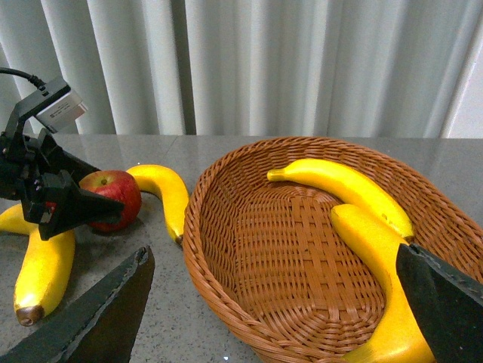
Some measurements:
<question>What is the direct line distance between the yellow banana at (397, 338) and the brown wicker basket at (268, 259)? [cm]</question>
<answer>13.8</answer>
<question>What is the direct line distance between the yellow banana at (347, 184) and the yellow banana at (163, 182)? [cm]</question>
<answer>23.4</answer>
